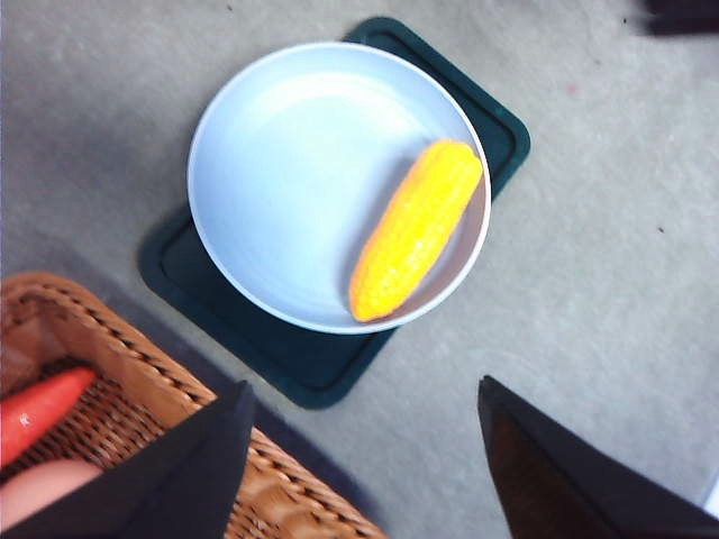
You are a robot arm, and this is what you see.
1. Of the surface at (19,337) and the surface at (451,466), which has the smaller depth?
the surface at (19,337)
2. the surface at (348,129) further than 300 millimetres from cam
yes
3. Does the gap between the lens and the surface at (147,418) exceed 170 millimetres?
yes
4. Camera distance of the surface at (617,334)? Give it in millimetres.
around 383 millimetres
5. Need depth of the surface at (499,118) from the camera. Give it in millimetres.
around 398 millimetres
